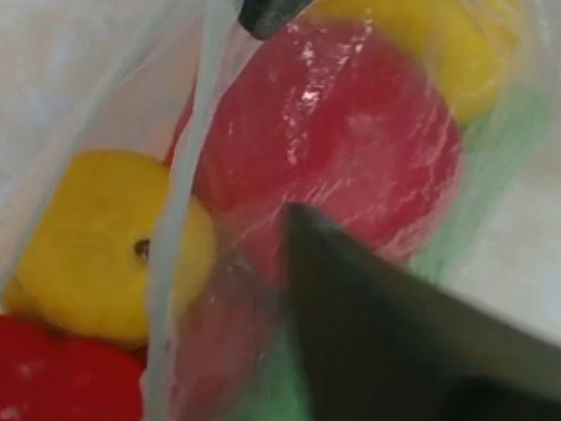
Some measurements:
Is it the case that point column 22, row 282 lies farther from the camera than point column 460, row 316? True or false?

True.

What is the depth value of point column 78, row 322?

Approx. 8.0 in.

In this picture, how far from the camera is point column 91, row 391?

Approx. 7.8 in.

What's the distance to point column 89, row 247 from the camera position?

Approx. 8.0 in.

